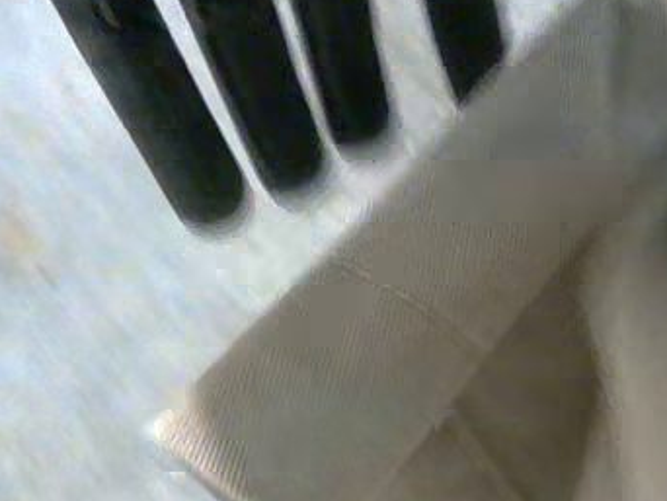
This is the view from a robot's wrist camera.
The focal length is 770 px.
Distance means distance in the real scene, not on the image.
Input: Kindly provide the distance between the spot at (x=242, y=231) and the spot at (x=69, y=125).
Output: 12.8 centimetres
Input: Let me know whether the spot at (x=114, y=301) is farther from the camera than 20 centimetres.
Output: yes
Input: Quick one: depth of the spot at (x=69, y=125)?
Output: 51.0 centimetres
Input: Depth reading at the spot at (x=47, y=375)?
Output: 48.1 centimetres
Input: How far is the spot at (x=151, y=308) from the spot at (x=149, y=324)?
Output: 1.0 centimetres
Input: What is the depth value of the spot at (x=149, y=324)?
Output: 48.8 centimetres
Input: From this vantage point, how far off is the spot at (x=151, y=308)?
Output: 49.0 centimetres
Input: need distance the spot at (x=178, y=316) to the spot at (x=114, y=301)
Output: 4.0 centimetres
